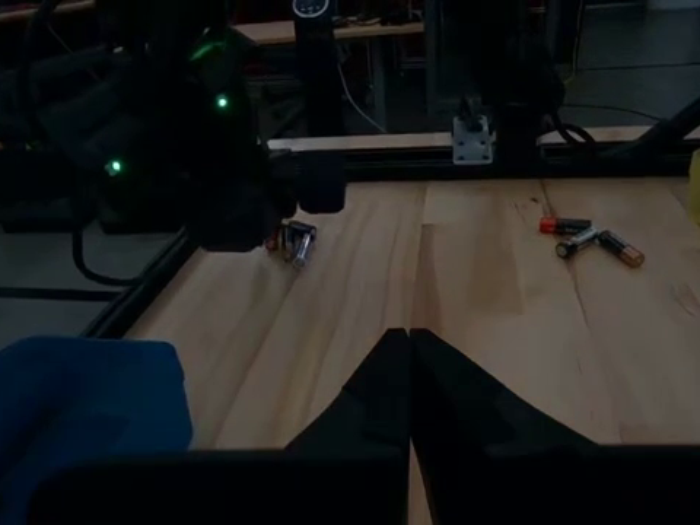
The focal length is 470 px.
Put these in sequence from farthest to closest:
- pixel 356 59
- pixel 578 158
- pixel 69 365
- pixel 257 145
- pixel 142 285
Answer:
pixel 356 59
pixel 578 158
pixel 142 285
pixel 257 145
pixel 69 365

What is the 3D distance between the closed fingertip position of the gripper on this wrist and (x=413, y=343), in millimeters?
15

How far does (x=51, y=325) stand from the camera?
73.60 inches

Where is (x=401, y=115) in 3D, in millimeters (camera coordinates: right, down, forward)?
(342, -963, 3104)

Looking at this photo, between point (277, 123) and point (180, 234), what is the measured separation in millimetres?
3308

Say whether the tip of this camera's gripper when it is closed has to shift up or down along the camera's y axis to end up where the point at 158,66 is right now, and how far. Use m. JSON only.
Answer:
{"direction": "up", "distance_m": 0.147}

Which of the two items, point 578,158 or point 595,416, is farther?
point 578,158

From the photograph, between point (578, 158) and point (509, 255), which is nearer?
point (509, 255)

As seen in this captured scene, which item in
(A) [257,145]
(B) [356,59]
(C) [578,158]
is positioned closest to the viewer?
(A) [257,145]

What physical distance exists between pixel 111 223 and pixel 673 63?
13.296 feet

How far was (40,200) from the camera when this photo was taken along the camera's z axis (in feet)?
8.295

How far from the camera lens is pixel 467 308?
0.393 meters

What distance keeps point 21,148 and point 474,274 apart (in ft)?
8.819

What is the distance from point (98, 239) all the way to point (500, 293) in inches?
97.70

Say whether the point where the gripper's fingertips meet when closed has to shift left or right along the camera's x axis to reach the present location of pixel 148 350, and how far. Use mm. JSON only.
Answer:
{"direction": "left", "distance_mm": 139}

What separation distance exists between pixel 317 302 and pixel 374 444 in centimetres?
37.0

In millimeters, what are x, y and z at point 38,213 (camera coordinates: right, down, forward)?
(-1647, -258, 2547)

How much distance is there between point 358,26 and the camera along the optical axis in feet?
8.515

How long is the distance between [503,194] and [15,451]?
514 millimetres

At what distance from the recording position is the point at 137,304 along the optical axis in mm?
441

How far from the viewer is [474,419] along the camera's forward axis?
63 millimetres

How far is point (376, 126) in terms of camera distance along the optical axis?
301.5cm

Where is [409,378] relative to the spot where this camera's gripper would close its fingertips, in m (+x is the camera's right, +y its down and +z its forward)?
(-0.005, -0.001, -0.031)

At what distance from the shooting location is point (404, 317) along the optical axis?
1.292ft

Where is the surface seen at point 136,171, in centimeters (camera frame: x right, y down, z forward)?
(-14.6, -6.2, 32.7)

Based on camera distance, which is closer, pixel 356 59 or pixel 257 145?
pixel 257 145

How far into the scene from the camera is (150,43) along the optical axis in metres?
0.300
